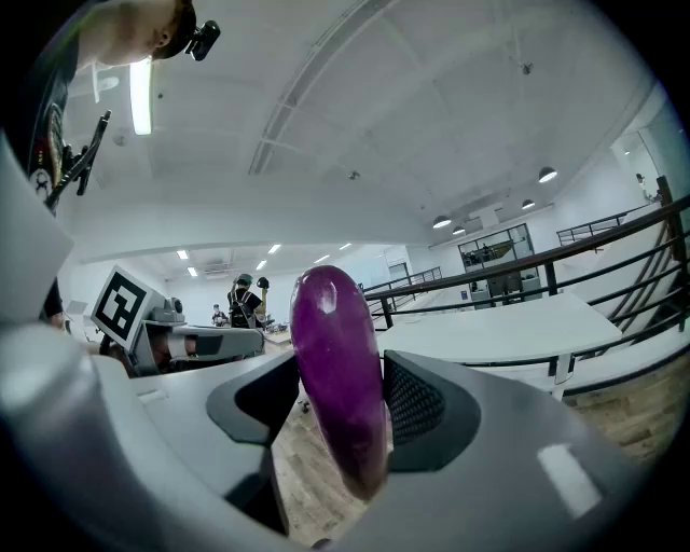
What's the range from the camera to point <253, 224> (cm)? 233.3 cm
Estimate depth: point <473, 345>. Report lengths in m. 0.576 m
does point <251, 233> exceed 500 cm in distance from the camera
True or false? false
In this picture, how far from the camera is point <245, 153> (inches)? 76.6 in
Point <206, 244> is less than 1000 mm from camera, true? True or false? false
